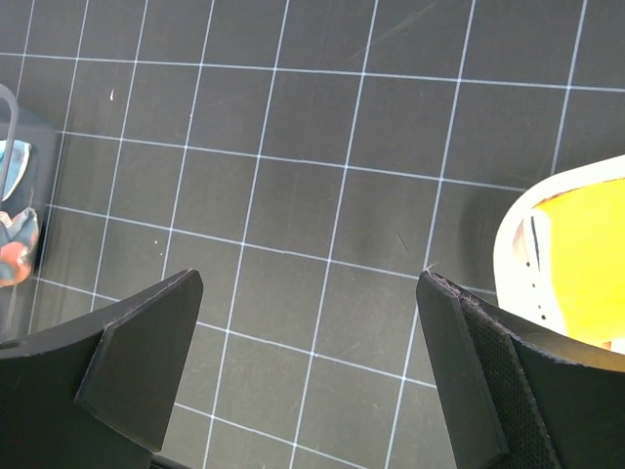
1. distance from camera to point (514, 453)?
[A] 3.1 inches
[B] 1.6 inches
[A] 3.1 inches
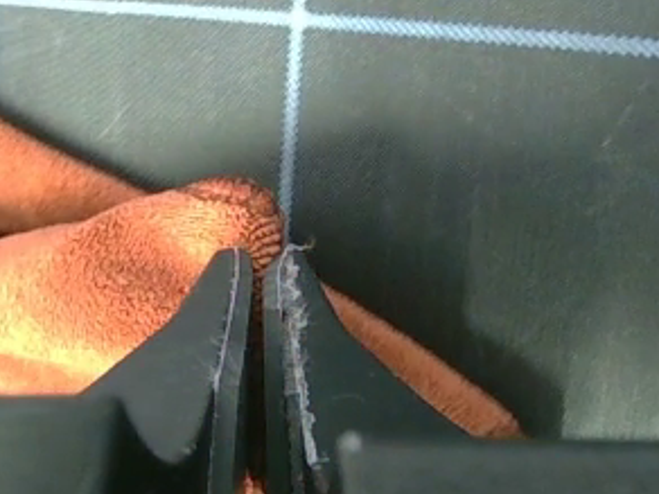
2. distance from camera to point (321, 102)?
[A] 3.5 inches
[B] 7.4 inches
[B] 7.4 inches
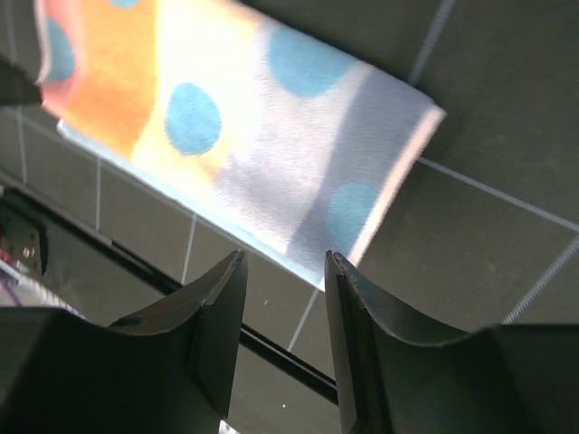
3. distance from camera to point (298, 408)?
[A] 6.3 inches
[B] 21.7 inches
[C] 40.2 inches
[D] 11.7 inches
[D] 11.7 inches
